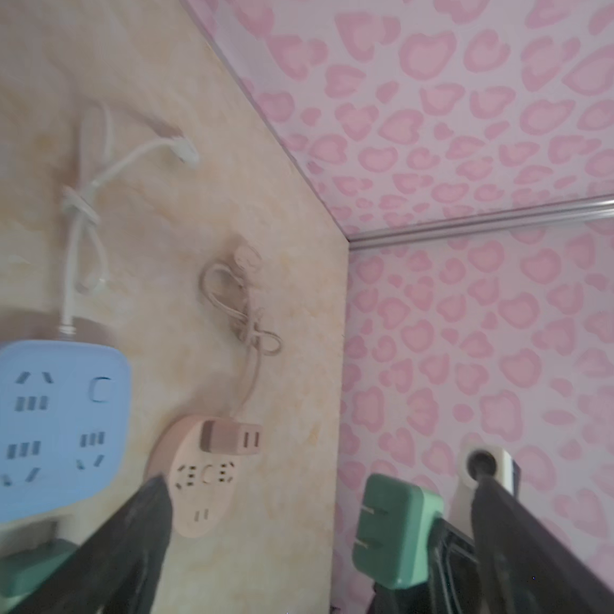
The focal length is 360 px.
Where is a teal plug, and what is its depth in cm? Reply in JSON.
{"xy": [401, 510], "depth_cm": 16.9}
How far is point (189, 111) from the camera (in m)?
0.401
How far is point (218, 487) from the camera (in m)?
0.363
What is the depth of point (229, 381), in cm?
43.3
